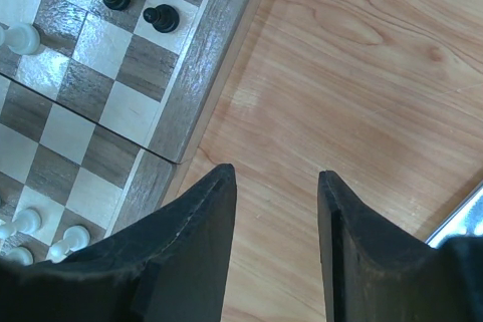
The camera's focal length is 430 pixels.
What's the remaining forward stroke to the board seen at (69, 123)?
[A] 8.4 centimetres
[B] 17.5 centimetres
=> A
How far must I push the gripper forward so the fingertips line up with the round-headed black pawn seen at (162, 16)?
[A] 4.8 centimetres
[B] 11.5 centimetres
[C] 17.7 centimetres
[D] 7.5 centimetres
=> B
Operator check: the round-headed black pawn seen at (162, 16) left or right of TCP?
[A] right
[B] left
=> B
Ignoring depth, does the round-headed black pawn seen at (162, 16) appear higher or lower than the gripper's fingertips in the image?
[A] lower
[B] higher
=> B
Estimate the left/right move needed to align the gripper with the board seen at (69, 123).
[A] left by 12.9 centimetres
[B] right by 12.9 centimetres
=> A
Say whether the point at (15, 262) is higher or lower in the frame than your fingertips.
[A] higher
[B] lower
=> B
